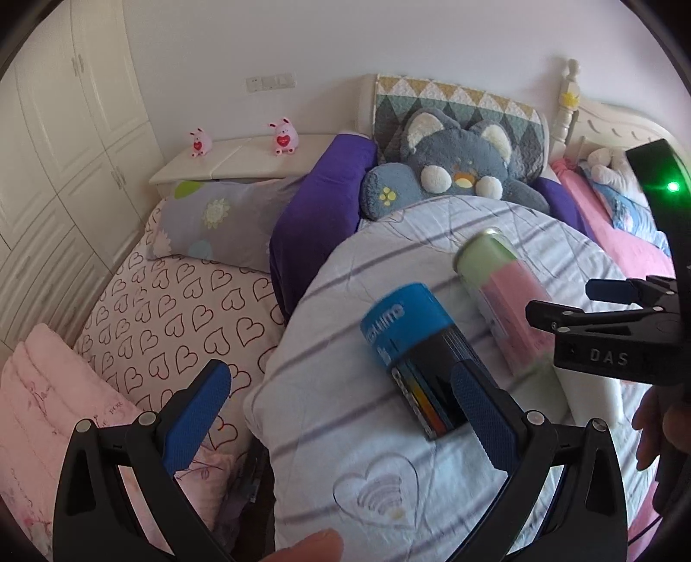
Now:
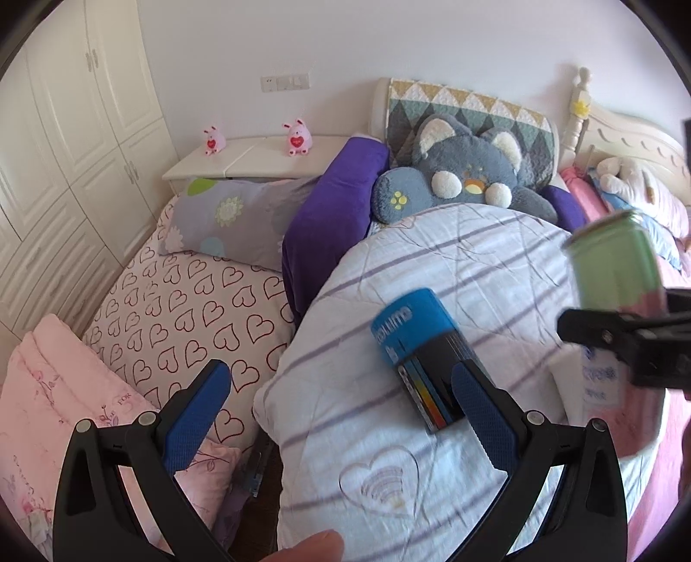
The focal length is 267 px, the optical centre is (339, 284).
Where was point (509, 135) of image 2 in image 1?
[499, 128]
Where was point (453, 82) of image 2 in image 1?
[440, 77]
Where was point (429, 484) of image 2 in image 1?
[430, 492]
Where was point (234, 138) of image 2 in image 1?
[221, 140]
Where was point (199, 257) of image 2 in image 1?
[188, 261]
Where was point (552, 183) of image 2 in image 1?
[543, 174]
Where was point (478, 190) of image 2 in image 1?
[468, 184]
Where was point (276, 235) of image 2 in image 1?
[263, 236]
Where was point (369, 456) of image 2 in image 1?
[364, 465]
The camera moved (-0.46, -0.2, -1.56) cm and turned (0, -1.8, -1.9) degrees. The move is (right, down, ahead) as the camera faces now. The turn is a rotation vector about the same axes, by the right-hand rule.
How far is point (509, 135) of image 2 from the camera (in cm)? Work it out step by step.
In image 1: (499, 128)
Lens distortion: too large to triangulate
Depth by eye ≈ 66.1 cm
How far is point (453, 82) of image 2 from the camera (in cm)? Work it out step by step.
In image 1: (440, 77)
Lens distortion: too large to triangulate
Depth by eye ≈ 76.6 cm
